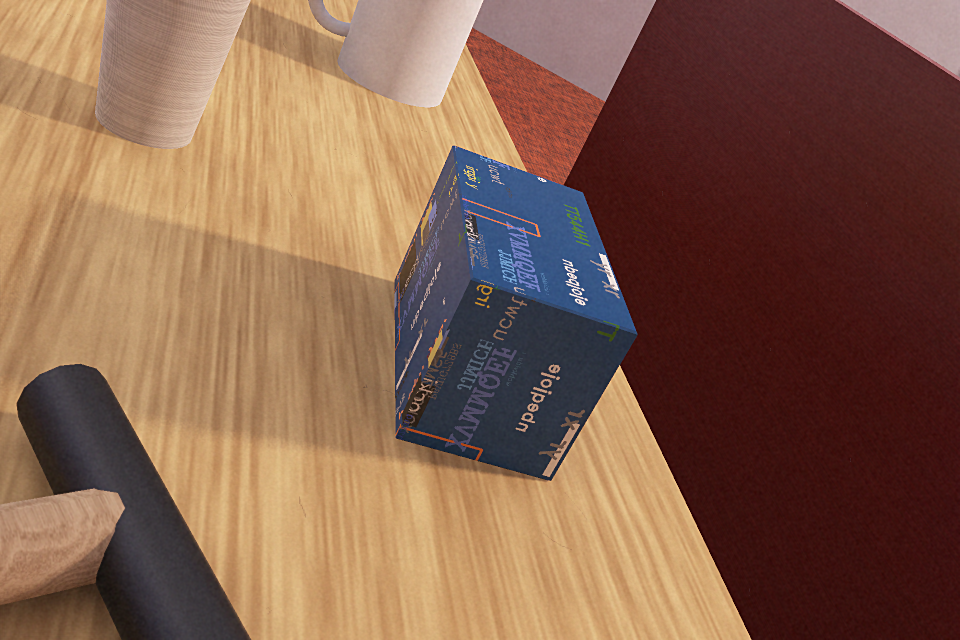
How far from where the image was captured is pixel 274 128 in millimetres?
563

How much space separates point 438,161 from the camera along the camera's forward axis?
62.3cm

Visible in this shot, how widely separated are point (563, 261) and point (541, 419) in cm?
6.1

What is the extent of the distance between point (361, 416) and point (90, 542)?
0.14 metres

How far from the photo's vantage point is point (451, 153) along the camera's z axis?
0.43 m

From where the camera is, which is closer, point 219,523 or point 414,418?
point 219,523

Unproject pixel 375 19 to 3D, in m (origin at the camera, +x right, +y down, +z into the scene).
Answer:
(-0.070, -0.203, 0.663)

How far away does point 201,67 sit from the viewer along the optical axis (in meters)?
0.47

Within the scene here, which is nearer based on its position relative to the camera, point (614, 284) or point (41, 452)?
point (41, 452)

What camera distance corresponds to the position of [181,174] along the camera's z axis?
474mm

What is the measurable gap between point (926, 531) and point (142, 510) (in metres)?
0.65

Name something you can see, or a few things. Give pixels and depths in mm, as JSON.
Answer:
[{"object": "box", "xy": [504, 318], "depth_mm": 347}]

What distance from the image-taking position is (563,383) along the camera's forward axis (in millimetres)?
364

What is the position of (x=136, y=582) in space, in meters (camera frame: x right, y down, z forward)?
(-0.086, 0.066, 0.246)

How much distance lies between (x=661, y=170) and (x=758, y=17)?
21.5cm

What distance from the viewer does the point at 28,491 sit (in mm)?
284

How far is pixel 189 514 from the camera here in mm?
301

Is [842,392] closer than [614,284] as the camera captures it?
No
